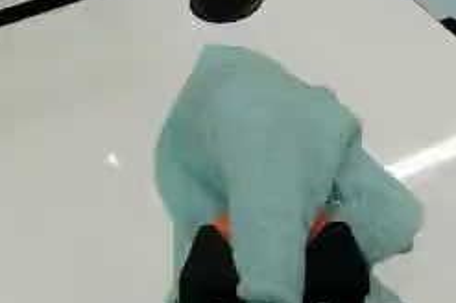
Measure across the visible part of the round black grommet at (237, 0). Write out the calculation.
Actual span ≈ 8.8 cm
Edges: (191, 0), (263, 0)
Span in pixels = 263 - 191 = 72 px
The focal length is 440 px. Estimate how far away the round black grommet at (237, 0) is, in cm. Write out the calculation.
Distance from the camera = focal length * actual span / span in pixels = 440 * 8.8 / 72 = 53.8 cm
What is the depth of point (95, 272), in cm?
34.0
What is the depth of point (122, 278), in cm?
33.5
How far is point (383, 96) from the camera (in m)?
0.43
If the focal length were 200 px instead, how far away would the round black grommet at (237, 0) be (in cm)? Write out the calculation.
Distance from the camera = focal length * actual span / span in pixels = 200 * 8.8 / 72 = 24.4 cm
